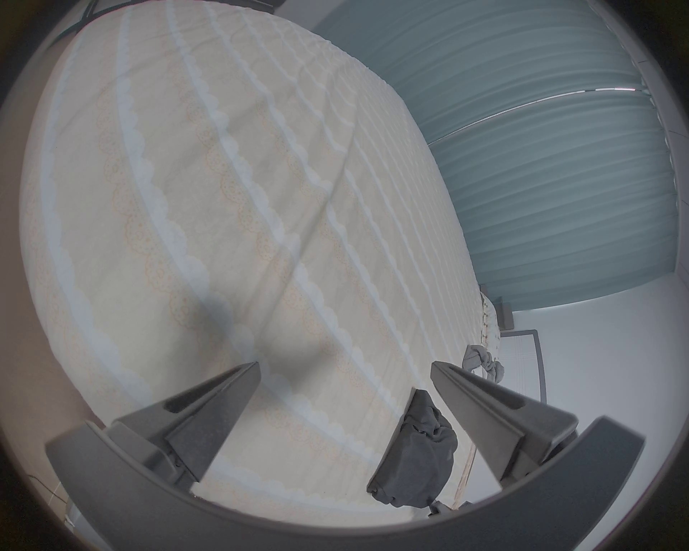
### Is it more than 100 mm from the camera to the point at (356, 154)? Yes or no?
Yes.

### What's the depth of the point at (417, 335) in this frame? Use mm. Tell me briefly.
Depth: 308 mm.

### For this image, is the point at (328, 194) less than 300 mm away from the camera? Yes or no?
Yes.

